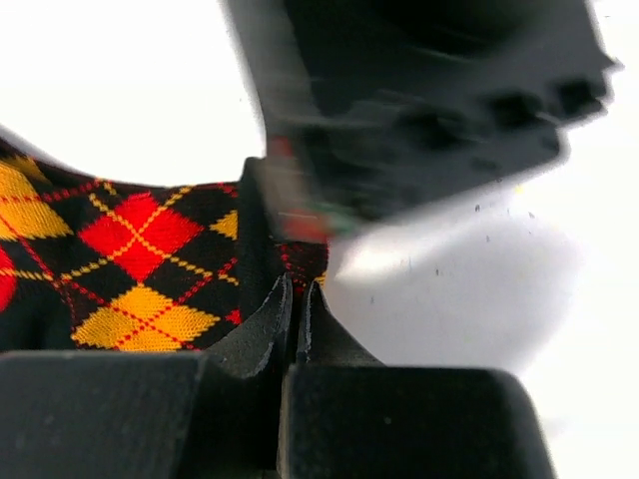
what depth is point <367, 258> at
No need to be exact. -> 17 cm.
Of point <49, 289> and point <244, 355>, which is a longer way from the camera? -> Point <49, 289>.
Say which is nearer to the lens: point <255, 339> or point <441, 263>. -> Point <255, 339>.
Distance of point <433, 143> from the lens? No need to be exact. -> 7 cm.
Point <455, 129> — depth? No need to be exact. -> 7 cm.
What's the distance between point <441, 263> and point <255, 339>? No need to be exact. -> 10 cm.
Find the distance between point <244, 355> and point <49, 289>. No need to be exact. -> 13 cm.
